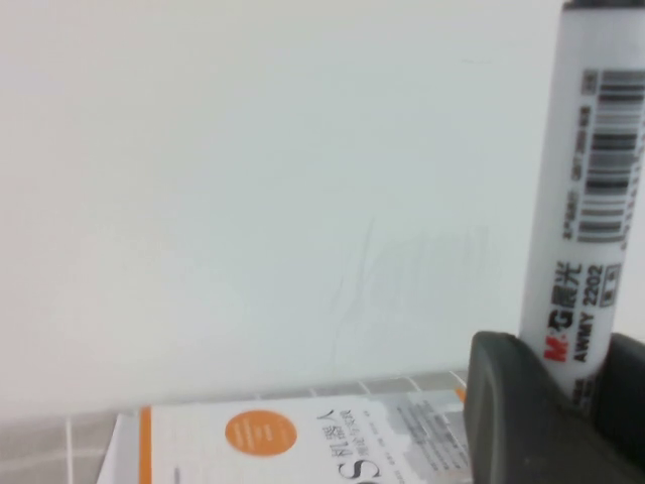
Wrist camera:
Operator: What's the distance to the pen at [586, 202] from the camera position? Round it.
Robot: ~0.09 m.
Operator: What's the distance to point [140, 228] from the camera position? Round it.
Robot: ~0.44 m.
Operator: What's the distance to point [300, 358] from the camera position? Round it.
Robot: ~0.53 m.
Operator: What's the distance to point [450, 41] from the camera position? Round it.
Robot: ~0.47 m.
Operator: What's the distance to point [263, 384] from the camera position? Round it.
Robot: ~0.53 m.
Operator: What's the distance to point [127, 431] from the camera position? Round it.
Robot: ~0.46 m.
